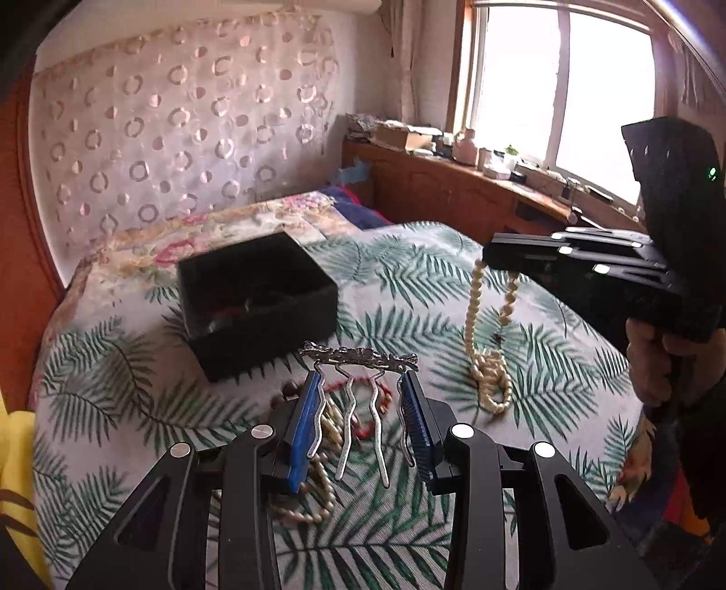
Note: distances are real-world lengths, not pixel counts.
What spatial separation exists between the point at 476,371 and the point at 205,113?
207.5cm

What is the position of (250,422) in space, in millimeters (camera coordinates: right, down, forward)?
(-84, 85, 185)

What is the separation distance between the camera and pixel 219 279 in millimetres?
274

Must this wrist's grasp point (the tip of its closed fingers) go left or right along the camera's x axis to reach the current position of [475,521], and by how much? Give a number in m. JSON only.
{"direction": "right", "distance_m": 0.024}

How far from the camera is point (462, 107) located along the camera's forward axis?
1.529 metres

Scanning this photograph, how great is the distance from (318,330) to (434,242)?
27.9 cm

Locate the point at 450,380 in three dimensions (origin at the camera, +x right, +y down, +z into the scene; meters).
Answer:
(0.077, 0.062, 0.230)

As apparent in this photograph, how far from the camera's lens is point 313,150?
1900mm

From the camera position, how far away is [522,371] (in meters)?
0.241

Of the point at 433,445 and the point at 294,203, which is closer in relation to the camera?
the point at 433,445

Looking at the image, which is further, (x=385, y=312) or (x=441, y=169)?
(x=441, y=169)

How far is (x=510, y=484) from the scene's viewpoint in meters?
0.061

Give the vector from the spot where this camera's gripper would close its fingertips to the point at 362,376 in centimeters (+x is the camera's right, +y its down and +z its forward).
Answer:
(0.0, 2.1, 9.8)

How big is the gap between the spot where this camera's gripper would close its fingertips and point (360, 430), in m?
0.080

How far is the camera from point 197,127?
4.356 feet

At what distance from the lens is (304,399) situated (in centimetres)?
9.5

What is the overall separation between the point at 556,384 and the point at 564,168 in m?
1.668

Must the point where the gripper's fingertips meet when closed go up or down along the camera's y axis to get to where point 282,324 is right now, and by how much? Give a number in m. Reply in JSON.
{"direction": "up", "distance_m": 0.023}

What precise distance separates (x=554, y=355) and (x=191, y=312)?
37.7 cm

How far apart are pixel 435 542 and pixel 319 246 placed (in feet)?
1.235

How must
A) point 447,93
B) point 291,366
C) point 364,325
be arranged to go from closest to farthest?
1. point 291,366
2. point 364,325
3. point 447,93

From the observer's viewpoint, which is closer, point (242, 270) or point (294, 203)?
point (242, 270)

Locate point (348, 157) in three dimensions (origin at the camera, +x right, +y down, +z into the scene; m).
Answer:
(-0.113, -1.223, 2.016)

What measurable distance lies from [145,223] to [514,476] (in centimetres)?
221.7

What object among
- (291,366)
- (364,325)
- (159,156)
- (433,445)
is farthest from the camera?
(159,156)

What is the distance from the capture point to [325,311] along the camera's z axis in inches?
9.23

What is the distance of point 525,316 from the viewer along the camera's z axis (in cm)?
30.7
